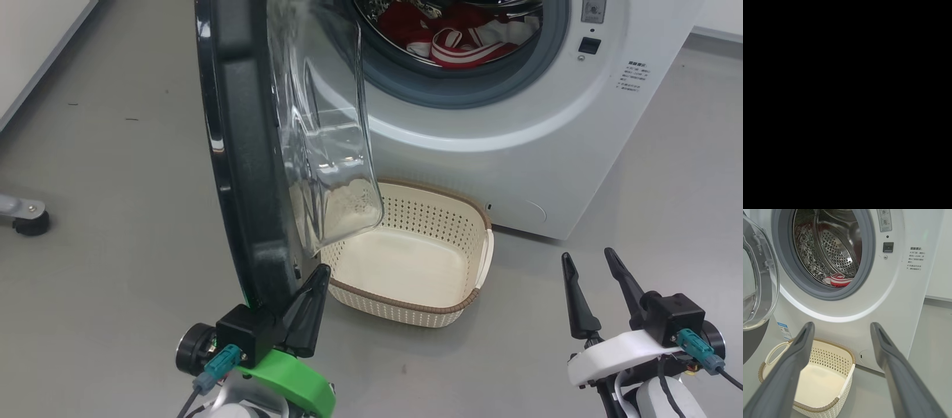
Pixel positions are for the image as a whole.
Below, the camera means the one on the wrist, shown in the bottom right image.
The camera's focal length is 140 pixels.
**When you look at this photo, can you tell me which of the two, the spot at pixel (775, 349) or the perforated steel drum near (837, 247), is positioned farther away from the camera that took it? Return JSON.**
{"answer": "perforated steel drum near (837, 247)"}

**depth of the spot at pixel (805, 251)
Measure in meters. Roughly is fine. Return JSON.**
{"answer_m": 0.71}

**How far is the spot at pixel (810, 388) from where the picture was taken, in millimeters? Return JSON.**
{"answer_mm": 514}

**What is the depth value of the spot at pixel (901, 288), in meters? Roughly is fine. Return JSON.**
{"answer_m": 0.35}

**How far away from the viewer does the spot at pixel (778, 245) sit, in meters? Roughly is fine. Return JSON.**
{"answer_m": 0.44}

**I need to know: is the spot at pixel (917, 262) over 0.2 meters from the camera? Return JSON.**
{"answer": true}

